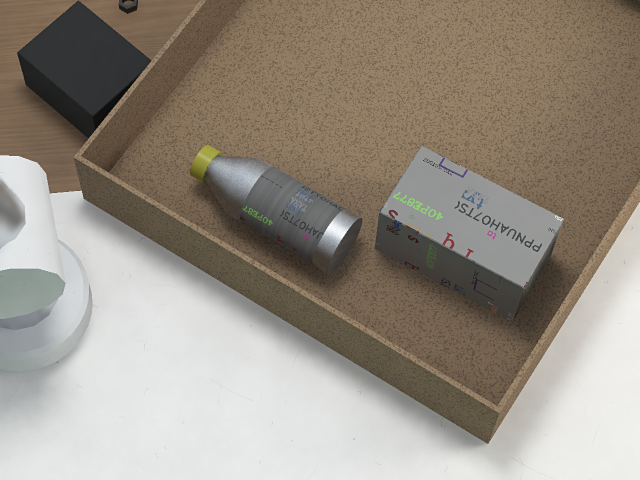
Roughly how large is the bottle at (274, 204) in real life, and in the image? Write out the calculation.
Real span ≈ 15.0 cm
Edge pixels: (195, 158), (350, 249)
Apparent span = √((350 − 195)² + (249 − 158)²) = 180 px
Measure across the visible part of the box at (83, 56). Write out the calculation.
Real span ≈ 8.8 cm
Edge pixels: (46, 102), (109, 26)
Apparent span = √((109 − 46)² + (102 − 26)²) = 99 px
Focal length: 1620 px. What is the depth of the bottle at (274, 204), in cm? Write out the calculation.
Distance = focal length × real span / apparent span = 1620 × 15.0 / 180 = 135.0 cm
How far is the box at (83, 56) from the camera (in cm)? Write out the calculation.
Distance = focal length × real span / apparent span = 1620 × 8.8 / 99 = 144.0 cm
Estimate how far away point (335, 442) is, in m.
1.299
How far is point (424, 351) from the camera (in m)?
1.331
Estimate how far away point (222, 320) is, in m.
1.342
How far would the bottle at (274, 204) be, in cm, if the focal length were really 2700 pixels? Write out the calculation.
Distance = focal length × real span / apparent span = 2700 × 15.0 / 180 = 225.0 cm
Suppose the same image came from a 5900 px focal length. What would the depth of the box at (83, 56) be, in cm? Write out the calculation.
Distance = focal length × real span / apparent span = 5900 × 8.8 / 99 = 524.4 cm
